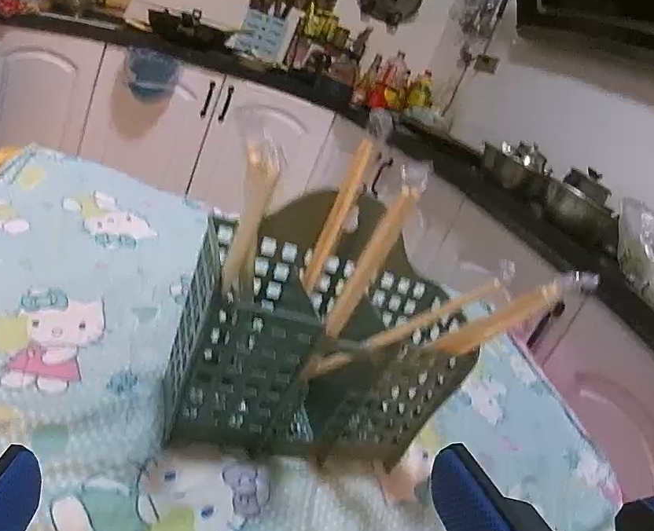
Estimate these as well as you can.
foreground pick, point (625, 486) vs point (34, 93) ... point (625, 486)
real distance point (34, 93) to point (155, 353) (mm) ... 1432
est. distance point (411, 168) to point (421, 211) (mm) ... 142
